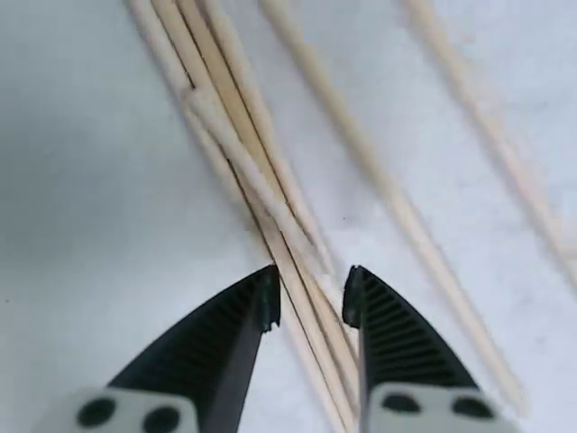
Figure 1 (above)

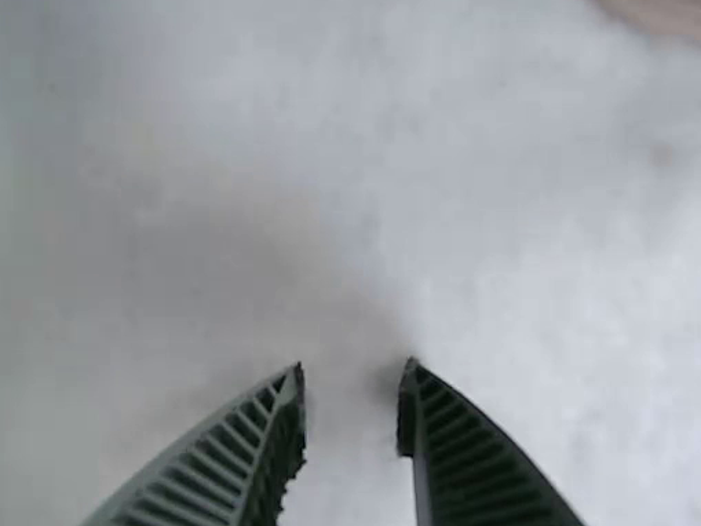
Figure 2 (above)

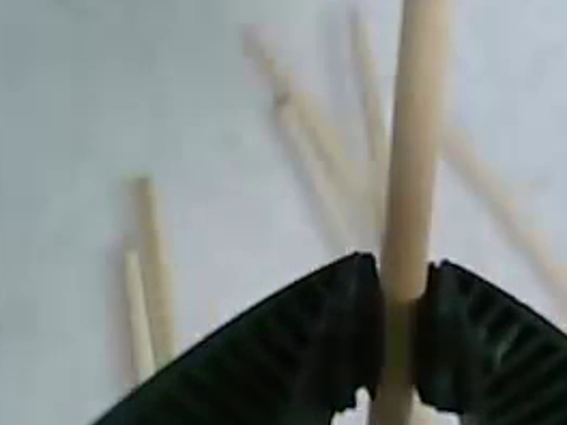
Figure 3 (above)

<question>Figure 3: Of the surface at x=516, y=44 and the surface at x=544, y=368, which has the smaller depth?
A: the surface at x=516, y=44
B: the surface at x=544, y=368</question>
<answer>B: the surface at x=544, y=368</answer>
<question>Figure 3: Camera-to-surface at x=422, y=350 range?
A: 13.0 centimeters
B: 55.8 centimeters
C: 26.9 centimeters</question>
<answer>A: 13.0 centimeters</answer>
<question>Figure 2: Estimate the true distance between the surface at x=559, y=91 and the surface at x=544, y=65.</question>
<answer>0.6 centimeters</answer>
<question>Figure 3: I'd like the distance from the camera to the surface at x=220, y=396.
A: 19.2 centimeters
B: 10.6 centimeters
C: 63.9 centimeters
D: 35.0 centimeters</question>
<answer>B: 10.6 centimeters</answer>
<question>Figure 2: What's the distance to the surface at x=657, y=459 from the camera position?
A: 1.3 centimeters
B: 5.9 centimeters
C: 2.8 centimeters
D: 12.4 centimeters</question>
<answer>D: 12.4 centimeters</answer>
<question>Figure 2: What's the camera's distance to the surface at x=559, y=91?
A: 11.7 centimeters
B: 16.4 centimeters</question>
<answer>A: 11.7 centimeters</answer>
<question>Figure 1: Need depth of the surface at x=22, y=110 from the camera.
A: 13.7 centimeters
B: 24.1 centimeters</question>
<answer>A: 13.7 centimeters</answer>
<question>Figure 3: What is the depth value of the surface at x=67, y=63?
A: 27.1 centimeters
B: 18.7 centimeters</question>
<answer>A: 27.1 centimeters</answer>
